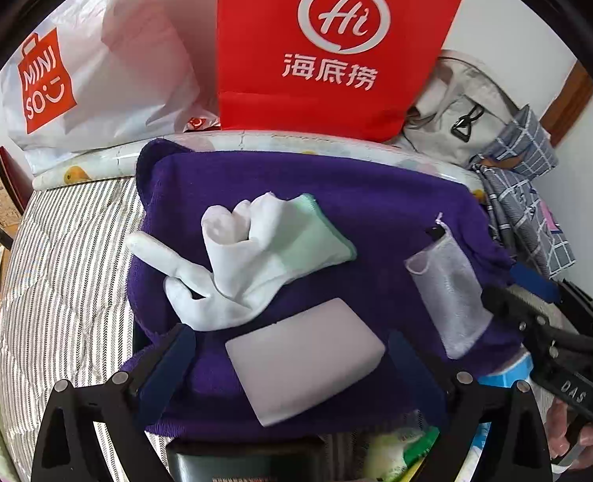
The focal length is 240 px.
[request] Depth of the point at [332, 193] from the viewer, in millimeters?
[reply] Its depth is about 219 mm.
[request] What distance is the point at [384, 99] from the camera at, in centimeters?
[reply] Approximately 23.0 cm.
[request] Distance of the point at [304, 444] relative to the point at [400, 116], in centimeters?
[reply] Close to 33.0 cm.
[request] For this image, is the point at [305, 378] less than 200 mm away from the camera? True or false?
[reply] True
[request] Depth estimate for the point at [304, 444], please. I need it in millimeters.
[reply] The camera is 85 mm from the point at [304, 444].
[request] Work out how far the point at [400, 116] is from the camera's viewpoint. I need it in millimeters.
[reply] Close to 255 mm.
